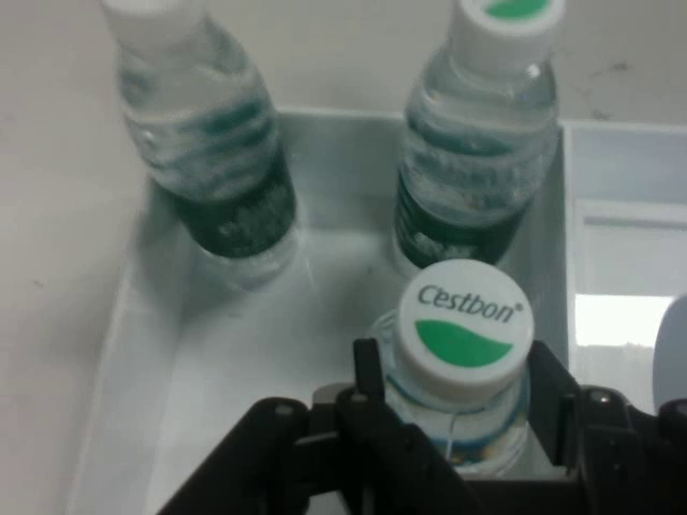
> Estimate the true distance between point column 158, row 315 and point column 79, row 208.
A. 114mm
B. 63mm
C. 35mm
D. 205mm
A. 114mm
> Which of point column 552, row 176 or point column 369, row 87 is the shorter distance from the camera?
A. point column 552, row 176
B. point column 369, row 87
A. point column 552, row 176
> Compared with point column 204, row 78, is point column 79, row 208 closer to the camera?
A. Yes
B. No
B. No
